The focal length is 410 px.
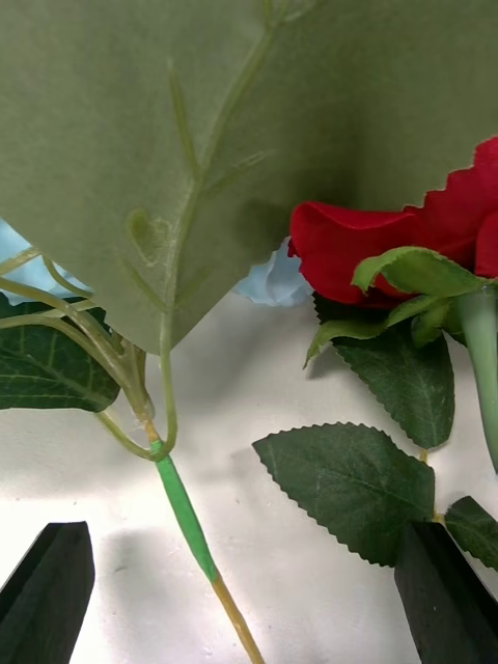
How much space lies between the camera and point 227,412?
0.419 ft

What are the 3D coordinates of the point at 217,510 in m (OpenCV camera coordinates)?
(-0.009, 0.054, 0.122)

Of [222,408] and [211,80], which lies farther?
[222,408]

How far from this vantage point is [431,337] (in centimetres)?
11.8

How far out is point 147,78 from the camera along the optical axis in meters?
0.066

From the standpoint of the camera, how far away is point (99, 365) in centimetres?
10.2

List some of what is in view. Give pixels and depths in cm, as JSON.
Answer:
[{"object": "green stem", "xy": [187, 513], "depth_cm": 9.6}]

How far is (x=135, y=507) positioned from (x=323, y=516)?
56 mm

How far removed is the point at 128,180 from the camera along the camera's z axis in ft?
0.237

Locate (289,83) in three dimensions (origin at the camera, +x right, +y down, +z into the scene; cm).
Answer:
(0.8, -4.5, 7.3)

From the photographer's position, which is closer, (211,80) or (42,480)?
(211,80)

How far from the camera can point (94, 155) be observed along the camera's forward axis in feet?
0.221

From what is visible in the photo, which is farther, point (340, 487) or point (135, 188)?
point (340, 487)

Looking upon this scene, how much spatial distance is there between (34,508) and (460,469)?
13.0 centimetres

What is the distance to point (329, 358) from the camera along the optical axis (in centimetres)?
13.2

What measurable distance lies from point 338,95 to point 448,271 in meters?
0.041

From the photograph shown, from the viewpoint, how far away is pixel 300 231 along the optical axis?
0.287ft

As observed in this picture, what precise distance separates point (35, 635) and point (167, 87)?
10.7 centimetres
